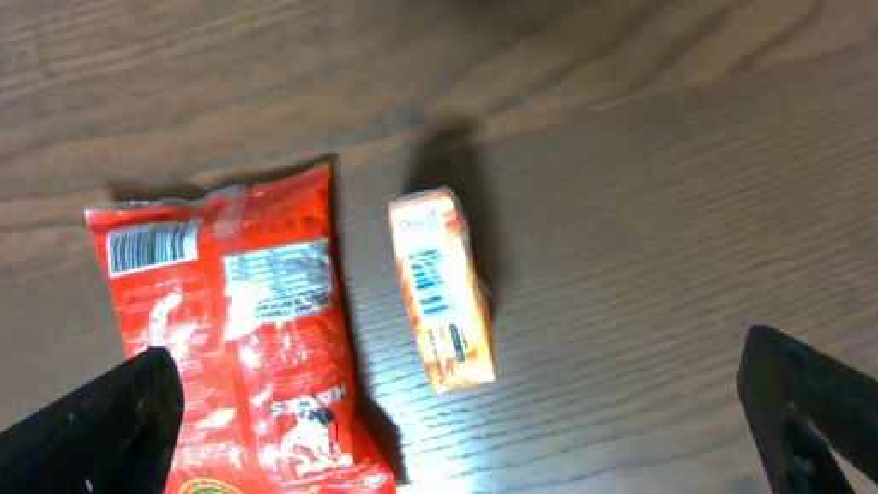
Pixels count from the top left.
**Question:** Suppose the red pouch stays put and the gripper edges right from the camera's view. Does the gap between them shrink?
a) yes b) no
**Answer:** b)

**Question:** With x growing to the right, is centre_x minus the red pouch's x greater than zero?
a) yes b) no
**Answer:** a)

